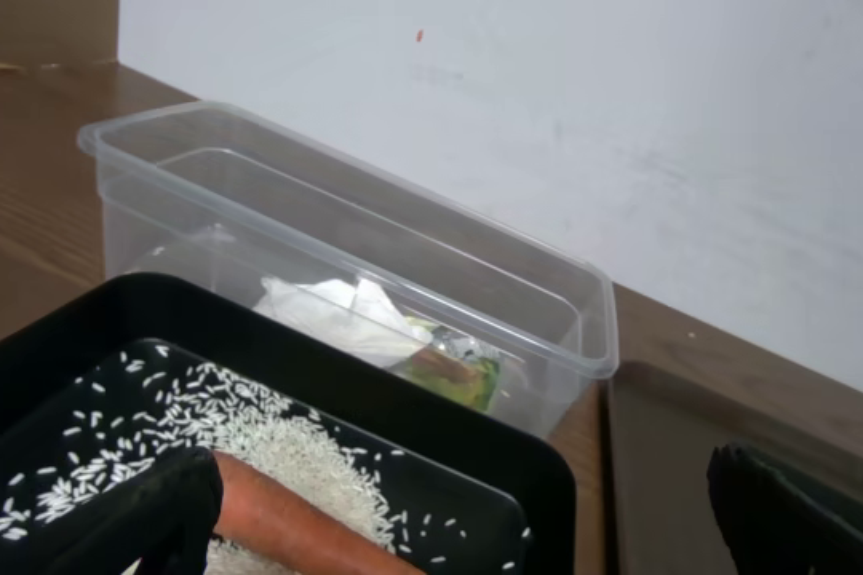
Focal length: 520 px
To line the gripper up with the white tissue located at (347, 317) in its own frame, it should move 7.0 cm to the left and 7.9 cm down.
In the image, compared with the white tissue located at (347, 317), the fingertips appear lower.
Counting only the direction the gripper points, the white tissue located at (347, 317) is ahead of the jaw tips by 19.7 cm.
